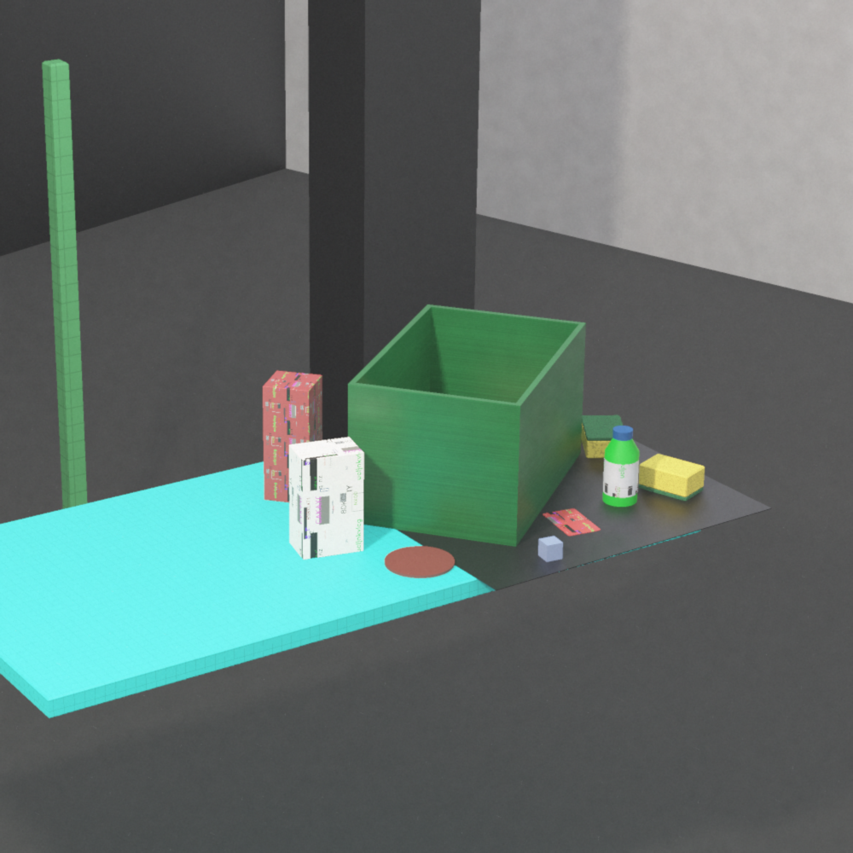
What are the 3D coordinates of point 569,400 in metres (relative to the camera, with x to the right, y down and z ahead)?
(0.221, -0.040, 3.720)

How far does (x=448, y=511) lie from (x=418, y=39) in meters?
1.992

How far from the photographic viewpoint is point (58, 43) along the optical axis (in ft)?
23.650

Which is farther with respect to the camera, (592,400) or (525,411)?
(592,400)

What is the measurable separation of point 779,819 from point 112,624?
1.524m

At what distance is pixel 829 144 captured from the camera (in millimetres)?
6831

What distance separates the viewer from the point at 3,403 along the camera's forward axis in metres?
6.103

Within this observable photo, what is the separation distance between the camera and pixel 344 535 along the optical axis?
136.53 inches

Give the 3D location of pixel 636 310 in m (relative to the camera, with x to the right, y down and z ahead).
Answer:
(0.598, -0.331, 6.849)

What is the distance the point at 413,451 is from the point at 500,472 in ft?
0.436

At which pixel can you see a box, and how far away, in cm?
(288, 425), 360.0 cm

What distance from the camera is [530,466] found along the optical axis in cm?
353.3

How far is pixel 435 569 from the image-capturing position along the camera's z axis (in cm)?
342.2

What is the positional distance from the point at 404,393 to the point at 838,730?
150.7 cm

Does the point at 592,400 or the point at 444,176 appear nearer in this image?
the point at 444,176

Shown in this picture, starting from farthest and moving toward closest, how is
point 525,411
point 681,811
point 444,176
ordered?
point 444,176 → point 681,811 → point 525,411

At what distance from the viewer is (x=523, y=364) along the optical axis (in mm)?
3811

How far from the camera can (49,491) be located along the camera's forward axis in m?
5.587

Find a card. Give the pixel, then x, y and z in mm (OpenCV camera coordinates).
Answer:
(571, 522), at (217, 143, 3589)
